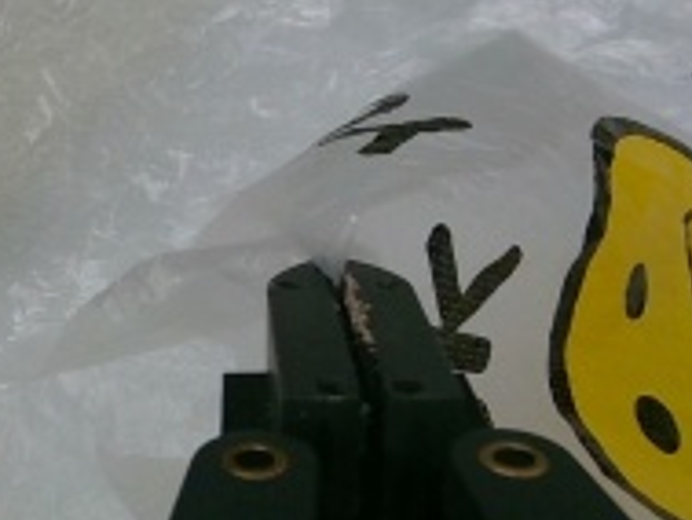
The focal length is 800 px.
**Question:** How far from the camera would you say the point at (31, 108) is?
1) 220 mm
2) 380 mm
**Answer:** 1) 220 mm

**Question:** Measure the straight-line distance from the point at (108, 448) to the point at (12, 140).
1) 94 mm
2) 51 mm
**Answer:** 1) 94 mm

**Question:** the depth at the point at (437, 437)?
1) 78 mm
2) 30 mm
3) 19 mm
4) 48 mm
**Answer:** 1) 78 mm

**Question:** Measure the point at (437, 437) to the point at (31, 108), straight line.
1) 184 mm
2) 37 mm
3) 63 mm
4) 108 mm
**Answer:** 1) 184 mm

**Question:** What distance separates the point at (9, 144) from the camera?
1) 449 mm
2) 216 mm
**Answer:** 2) 216 mm

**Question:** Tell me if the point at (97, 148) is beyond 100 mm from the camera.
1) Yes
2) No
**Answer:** 1) Yes

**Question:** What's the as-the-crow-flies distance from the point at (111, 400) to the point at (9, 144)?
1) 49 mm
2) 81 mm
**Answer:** 2) 81 mm

